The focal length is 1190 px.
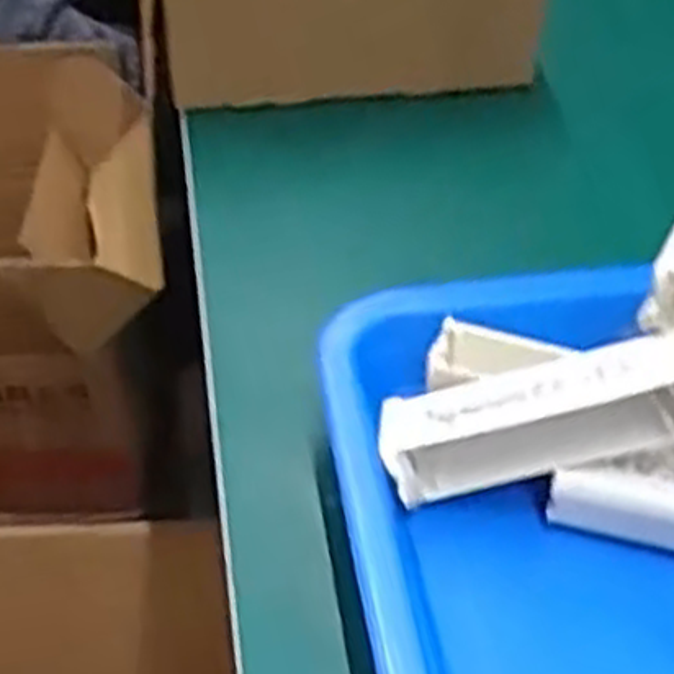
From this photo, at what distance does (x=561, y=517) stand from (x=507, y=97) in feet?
0.95

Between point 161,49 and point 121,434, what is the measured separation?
0.33 m

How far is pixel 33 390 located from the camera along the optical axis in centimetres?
82.5

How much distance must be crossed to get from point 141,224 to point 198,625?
0.28 metres

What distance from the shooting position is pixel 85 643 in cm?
80.8

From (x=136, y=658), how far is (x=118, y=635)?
20 millimetres

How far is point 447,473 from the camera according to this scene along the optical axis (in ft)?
1.29

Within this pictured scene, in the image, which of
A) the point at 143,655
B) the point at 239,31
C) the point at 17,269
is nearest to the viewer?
the point at 239,31

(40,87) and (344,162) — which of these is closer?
(344,162)

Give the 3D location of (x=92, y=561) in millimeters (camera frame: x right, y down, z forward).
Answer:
(-165, 152, 794)

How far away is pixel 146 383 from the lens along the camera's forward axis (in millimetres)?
820

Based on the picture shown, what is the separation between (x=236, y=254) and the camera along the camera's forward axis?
0.64 metres

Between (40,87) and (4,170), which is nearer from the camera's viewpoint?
(40,87)

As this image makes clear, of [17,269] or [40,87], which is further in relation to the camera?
[40,87]

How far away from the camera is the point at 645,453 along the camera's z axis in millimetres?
384

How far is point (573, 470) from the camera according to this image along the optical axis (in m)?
0.39

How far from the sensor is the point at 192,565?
2.568 ft

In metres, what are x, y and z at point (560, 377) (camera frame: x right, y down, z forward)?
(0.072, 0.013, 0.384)

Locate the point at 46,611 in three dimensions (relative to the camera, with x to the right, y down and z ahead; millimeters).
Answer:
(-199, 188, 805)

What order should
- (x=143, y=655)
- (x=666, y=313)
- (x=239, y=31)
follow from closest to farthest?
(x=666, y=313) → (x=239, y=31) → (x=143, y=655)

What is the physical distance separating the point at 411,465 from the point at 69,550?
46.2cm

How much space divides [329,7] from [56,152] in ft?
0.94

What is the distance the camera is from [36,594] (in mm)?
803
